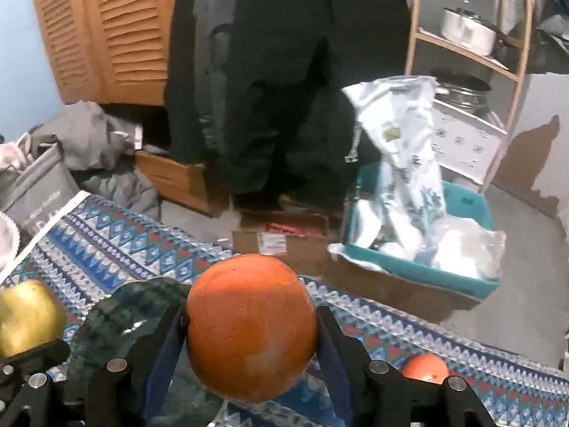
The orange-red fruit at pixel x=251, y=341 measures 5 centimeters across.
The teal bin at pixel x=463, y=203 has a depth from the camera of 54 centimeters.
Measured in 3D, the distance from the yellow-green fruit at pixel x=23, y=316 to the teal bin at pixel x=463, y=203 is 81 centimeters.
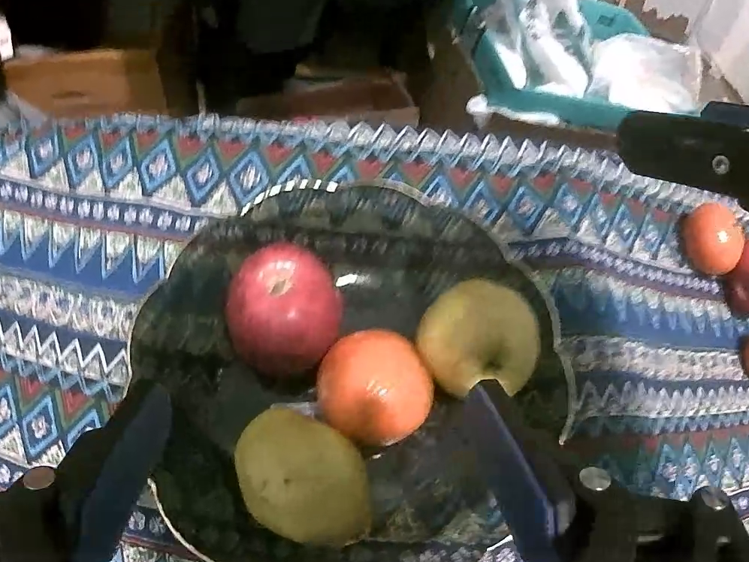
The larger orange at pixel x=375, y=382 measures 6 centimeters across.
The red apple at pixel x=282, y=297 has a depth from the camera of 24 centimeters.
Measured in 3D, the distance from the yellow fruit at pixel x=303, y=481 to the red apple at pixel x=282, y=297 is 10 centimeters.
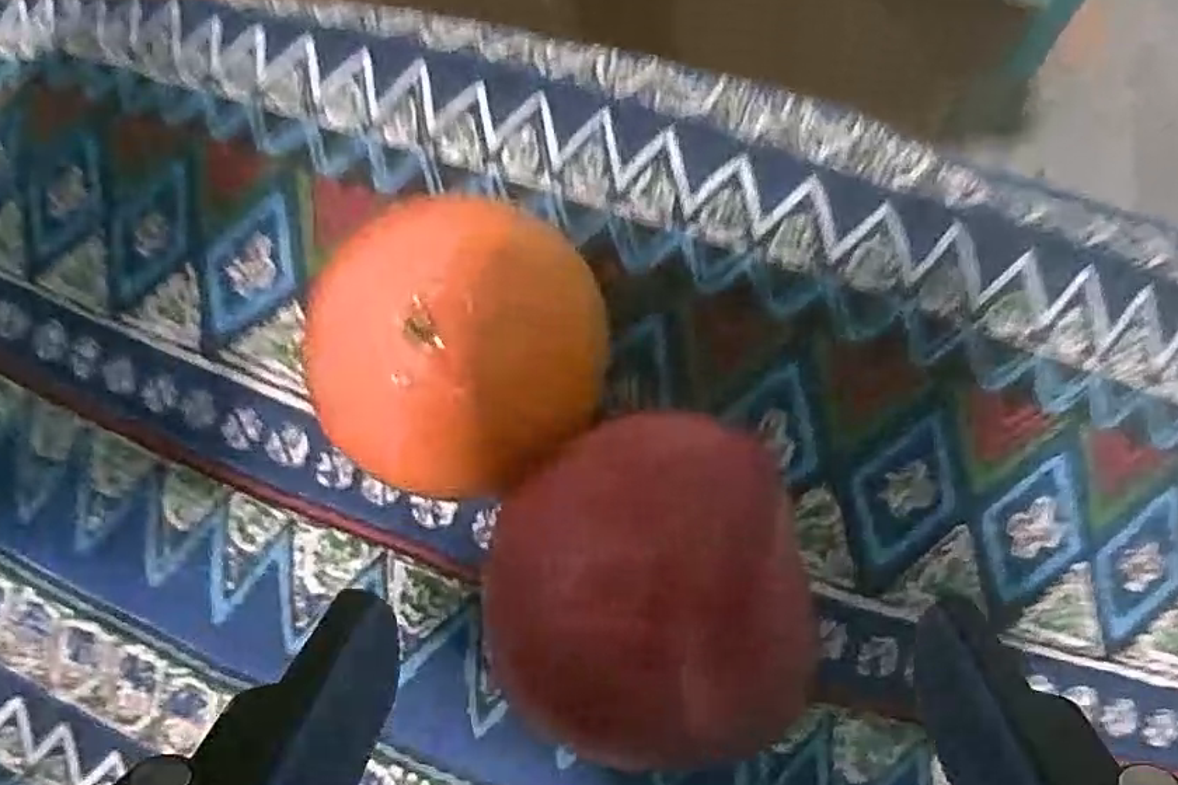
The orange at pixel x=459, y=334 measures 6 centimeters across.
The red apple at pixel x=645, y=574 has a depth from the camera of 14 centimeters.
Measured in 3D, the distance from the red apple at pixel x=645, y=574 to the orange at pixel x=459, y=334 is 6 centimeters.
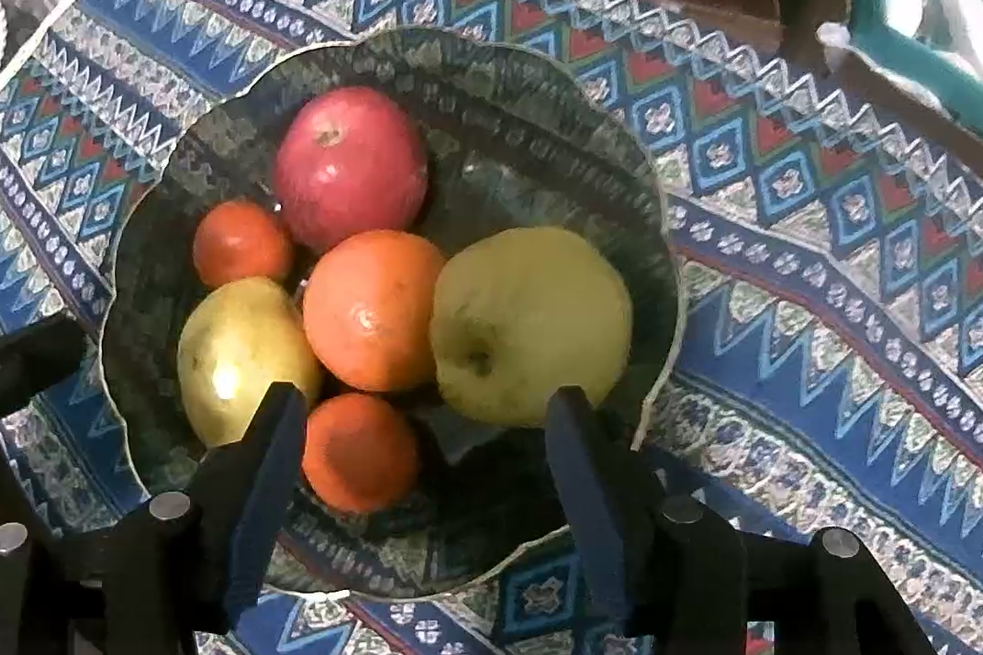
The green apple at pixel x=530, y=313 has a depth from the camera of 16 centimeters.
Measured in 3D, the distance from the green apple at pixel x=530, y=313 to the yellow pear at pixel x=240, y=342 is 11 centimeters.
